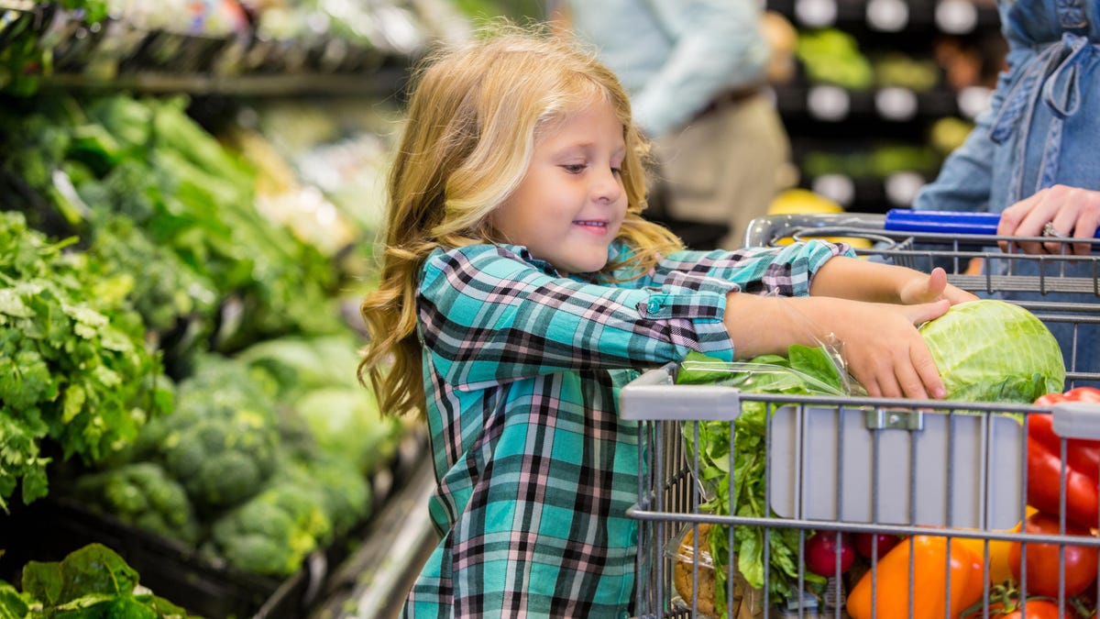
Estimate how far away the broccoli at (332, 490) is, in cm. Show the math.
Opposite edges: (295, 459), (358, 523)
Physical size ~ 23.5 cm
Apparent size = sqrt((358 - 295)**2 + (523 - 459)**2) = 90 px
Focal length ~ 1190 px
Distance from the camera = focal length * physical size / apparent size = 1190 * 23.5 / 90 = 310.7 cm
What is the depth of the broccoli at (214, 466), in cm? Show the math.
Opposite edges: (164, 459), (277, 459)
Physical size ~ 25.7 cm
Apparent size = 277 - 164 = 113 px
Distance from the camera = focal length * physical size / apparent size = 1190 * 25.7 / 113 = 270.6 cm
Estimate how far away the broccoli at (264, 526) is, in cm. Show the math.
Opposite edges: (224, 562), (323, 501)
Physical size ~ 26.3 cm
Apparent size = sqrt((323 - 224)**2 + (562 - 501)**2) = 116 px
Distance from the camera = focal length * physical size / apparent size = 1190 * 26.3 / 116 = 269.8 cm
